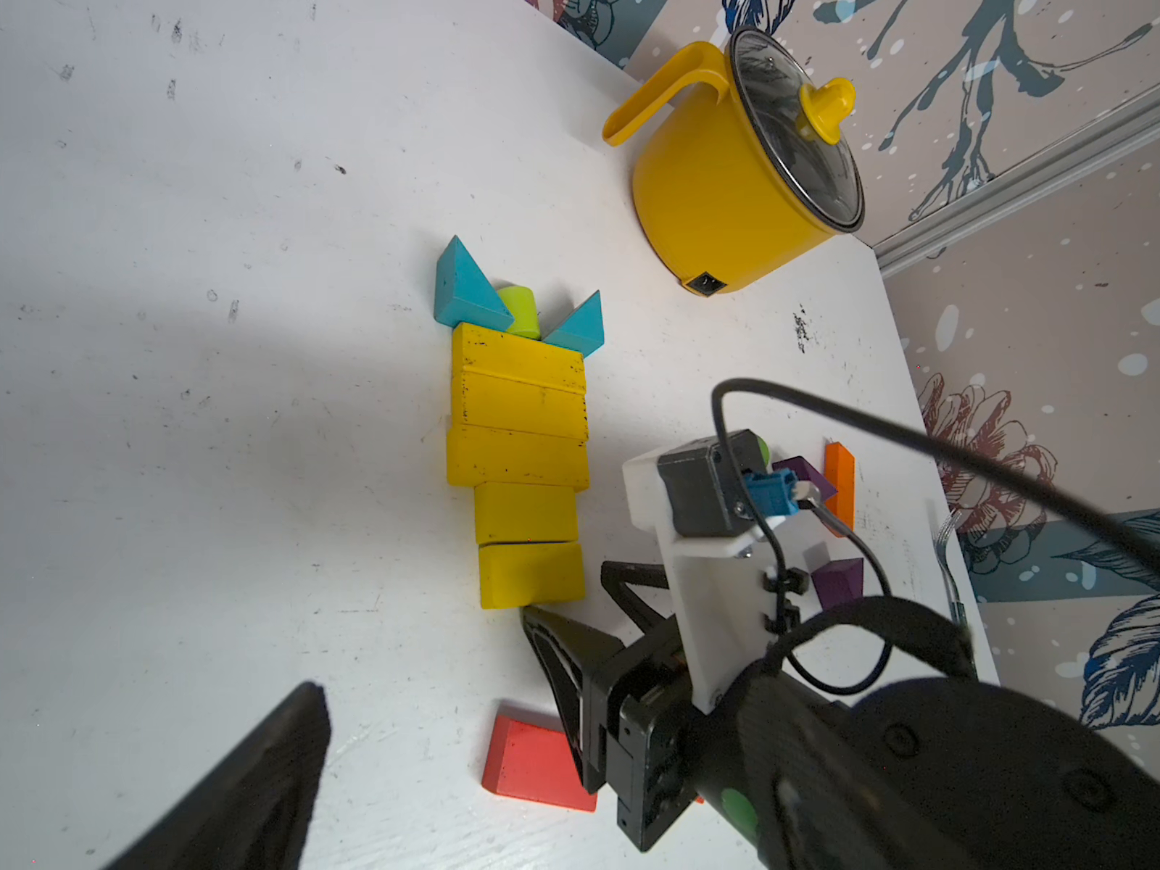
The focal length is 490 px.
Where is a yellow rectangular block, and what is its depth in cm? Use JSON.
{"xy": [520, 512], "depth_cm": 27.4}
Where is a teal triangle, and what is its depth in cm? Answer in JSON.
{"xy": [578, 333], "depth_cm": 31.8}
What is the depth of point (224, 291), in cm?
23.6
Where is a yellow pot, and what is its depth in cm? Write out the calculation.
Pixel: (747, 183)
Edges: (690, 44), (796, 255)
Apparent span = √((796 − 690)² + (255 − 44)²) = 236 px
Actual span ≈ 16.8 cm
Depth = focal length × actual span / apparent span = 490 × 16.8 / 236 = 34.9 cm
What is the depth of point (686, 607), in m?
0.18
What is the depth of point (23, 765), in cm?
16.0
